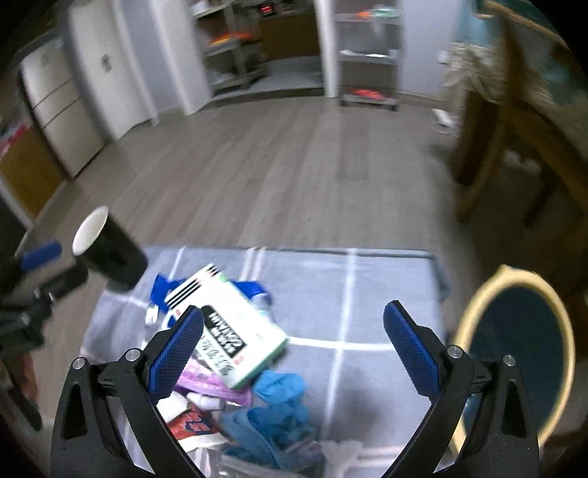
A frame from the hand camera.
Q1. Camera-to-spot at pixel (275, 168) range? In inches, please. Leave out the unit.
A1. 31.6

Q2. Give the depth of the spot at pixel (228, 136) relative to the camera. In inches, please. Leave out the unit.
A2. 41.3

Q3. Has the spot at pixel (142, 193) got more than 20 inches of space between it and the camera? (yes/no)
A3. Yes

